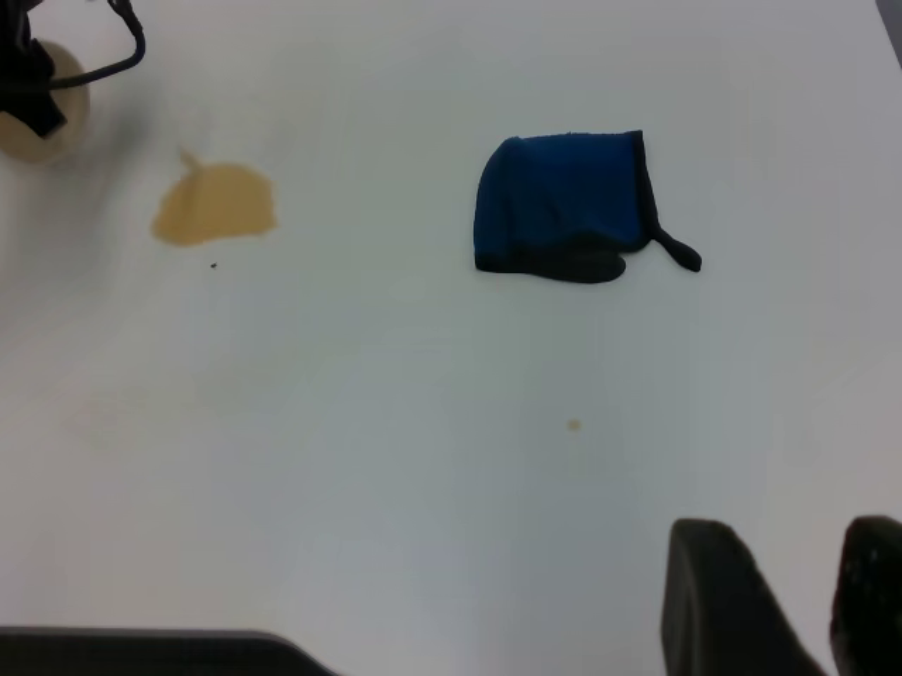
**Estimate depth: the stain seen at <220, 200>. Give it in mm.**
Looks like 616 millimeters.

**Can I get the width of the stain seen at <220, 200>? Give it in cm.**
Probably around 8.3 centimeters.

